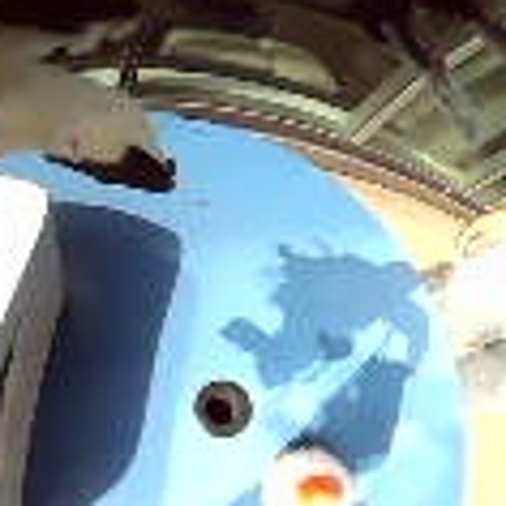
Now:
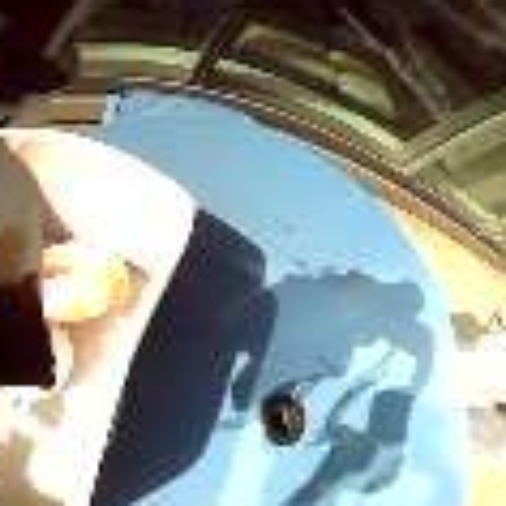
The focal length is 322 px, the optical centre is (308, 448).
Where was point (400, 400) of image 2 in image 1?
[374, 368]
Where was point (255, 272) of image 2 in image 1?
[174, 258]
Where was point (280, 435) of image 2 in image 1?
[222, 422]
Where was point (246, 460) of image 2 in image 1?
[191, 456]
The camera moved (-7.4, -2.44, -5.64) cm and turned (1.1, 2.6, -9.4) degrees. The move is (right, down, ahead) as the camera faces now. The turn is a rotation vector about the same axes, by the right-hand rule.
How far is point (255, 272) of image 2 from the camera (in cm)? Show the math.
Match in image 1: (174, 258)
Lens distortion: too large to triangulate
Estimated depth ~ 41.8 cm
